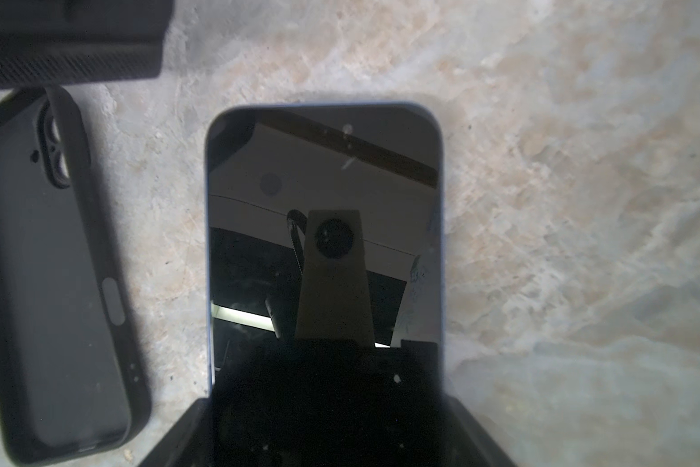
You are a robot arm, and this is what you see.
What forward advance puts the fingertips level with the black phone case @ (49, 273)? Measure in cm.
I'd say 6.0 centimetres.
Is the black phone case @ (49, 273) left or right of the robot hand?
For the black phone case @ (49, 273), it's left.
Hand frame: the black phone case @ (49, 273)'s up/down offset from the tool axis? Measure in cm.
Shift 1.3 centimetres up to line up.
